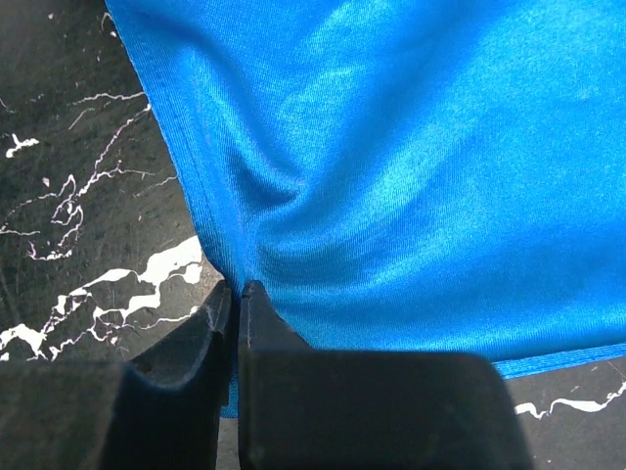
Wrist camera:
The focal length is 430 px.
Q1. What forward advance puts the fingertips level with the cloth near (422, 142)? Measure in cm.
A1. It's 3.6 cm.

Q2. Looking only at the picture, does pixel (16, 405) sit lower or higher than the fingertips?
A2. Pixel (16, 405) is lower in the picture.

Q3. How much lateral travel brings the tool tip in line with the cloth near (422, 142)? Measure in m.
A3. It comes to 0.064 m to the right.

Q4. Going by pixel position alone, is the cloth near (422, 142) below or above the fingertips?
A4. The cloth near (422, 142) appears above the fingertips in the image.

